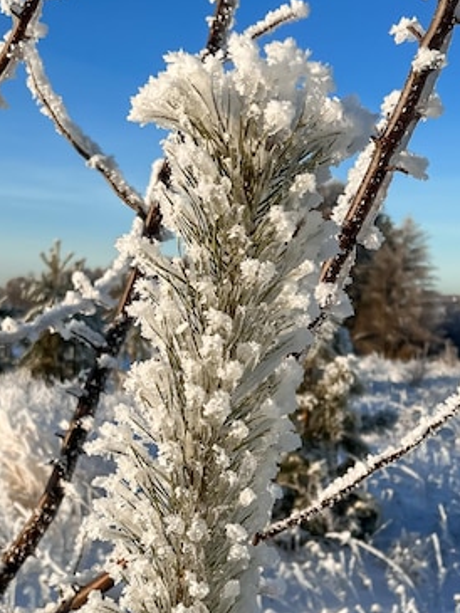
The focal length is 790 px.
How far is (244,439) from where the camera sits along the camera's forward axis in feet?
1.49

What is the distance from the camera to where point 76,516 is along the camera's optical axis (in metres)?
5.11

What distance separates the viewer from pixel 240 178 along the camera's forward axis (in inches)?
17.0

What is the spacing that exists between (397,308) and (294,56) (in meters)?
21.0

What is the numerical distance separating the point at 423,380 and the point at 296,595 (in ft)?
41.6

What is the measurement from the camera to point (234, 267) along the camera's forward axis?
1.45 ft

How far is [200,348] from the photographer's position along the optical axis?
0.44m

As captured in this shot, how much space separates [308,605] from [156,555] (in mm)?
4304

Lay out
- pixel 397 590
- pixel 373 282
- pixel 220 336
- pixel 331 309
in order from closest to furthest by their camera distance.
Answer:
pixel 220 336 → pixel 331 309 → pixel 397 590 → pixel 373 282

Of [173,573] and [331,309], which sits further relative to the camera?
[331,309]

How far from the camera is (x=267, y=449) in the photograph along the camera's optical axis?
1.52 feet

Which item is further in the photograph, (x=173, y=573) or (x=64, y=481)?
(x=64, y=481)

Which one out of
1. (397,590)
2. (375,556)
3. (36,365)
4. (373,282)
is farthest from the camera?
(373,282)

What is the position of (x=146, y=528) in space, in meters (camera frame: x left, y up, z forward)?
(0.05, -0.13, 0.47)

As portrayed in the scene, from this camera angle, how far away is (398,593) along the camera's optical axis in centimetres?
473

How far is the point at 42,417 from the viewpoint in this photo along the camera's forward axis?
653 centimetres

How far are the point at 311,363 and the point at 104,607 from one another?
5.93 m

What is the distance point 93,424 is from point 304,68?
30.4 inches

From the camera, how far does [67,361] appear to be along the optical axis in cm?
1193

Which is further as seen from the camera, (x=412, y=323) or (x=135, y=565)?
(x=412, y=323)

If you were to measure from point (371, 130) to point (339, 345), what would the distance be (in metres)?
7.92

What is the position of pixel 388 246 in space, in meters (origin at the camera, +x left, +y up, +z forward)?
(-4.07, 1.54, 20.61)

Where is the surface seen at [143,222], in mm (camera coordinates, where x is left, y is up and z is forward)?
(126, 121, 1147)
